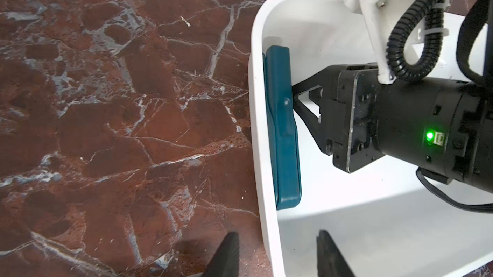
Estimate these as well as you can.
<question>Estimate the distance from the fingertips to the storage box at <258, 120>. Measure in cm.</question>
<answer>8.5 centimetres, roughly.</answer>
